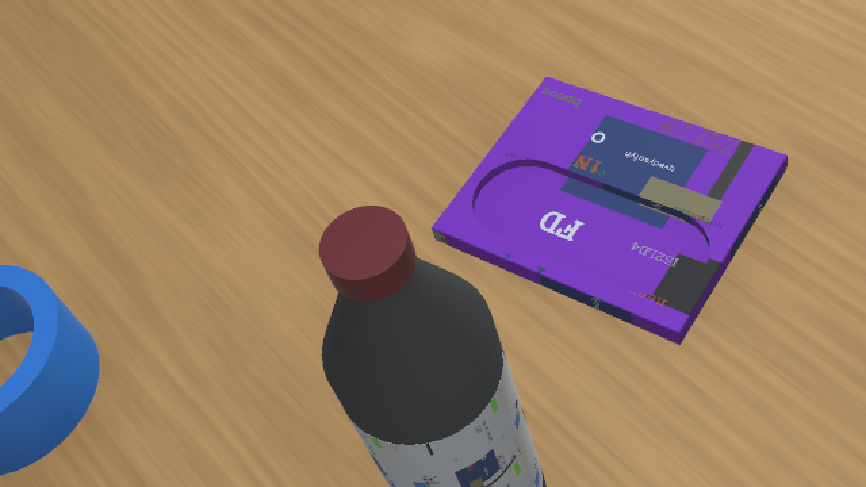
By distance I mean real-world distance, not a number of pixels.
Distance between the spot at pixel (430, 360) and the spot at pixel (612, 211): 9.5 in
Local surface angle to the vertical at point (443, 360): 26 deg
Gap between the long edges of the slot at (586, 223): 2.1 in
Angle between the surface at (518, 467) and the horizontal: 90 deg
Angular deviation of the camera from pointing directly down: 38 deg
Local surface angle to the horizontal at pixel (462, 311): 64 deg
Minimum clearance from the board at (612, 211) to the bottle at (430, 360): 3.2 in
